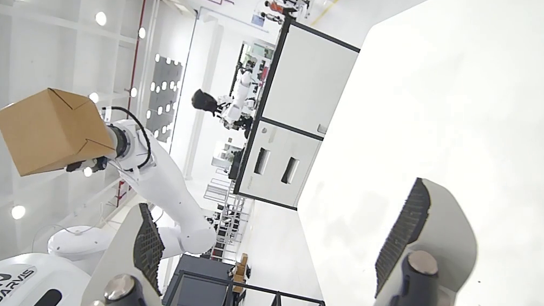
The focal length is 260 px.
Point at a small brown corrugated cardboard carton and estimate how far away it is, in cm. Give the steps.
Pixel: (51, 130)
Endpoints: (38, 93), (68, 164)
Span in the image = √((68 - 38)² + (164 - 93)²) = 77 px
Actual span ≈ 8.2 cm
Distance from the camera = focal length · actual span / span in the image = 260 · 8.2 / 77 = 27.7 cm
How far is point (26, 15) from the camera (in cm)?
339.3
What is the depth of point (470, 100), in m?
0.303
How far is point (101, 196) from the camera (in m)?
5.707
